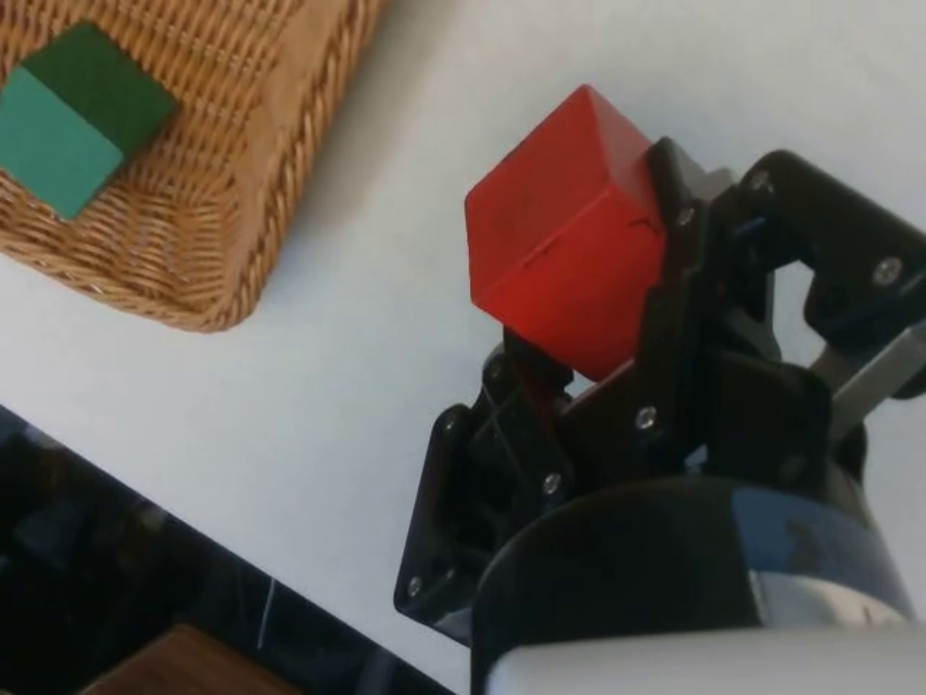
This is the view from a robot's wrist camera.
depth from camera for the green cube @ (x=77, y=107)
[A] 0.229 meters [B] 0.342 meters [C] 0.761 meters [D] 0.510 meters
[B]
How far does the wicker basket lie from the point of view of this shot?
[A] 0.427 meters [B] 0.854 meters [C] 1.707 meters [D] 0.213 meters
[A]
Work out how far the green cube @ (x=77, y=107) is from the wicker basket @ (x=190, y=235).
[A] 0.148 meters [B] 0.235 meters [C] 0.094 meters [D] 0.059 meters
[C]
